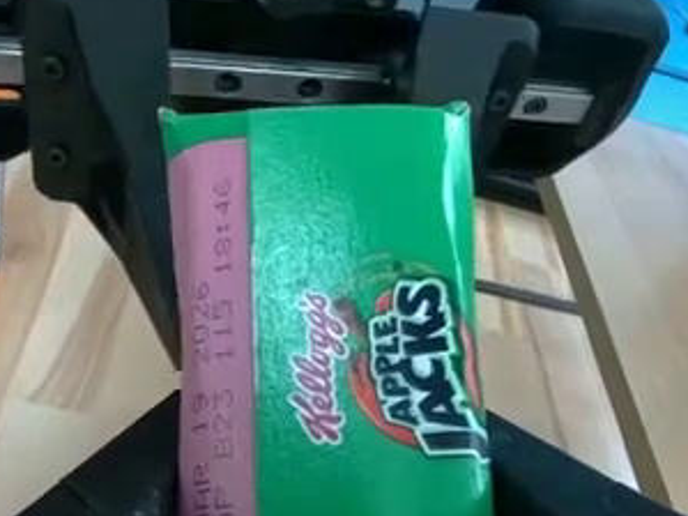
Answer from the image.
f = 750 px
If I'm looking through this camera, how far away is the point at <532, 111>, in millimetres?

Roughly 203 mm.

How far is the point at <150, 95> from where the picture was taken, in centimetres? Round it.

The point at <150, 95> sits about 15 cm away.

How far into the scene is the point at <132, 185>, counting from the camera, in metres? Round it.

0.14 m from the camera.

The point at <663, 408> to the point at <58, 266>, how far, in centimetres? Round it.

Around 32 cm, point to point.

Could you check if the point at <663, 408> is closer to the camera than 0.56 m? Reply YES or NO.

YES.

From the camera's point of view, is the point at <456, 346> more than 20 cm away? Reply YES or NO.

NO.

